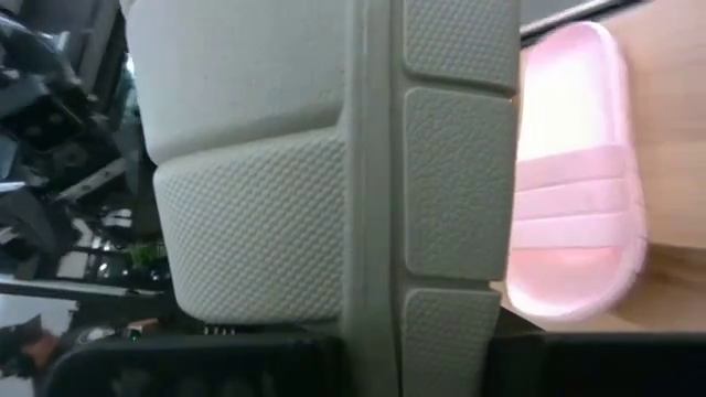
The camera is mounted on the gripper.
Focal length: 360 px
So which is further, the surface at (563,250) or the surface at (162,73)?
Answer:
the surface at (563,250)
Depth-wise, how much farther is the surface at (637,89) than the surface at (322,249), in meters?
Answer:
0.215 meters
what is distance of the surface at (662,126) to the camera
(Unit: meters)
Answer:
0.259 meters
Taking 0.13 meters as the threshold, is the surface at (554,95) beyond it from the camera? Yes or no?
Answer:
yes
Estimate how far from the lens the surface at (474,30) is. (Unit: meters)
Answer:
0.065 meters
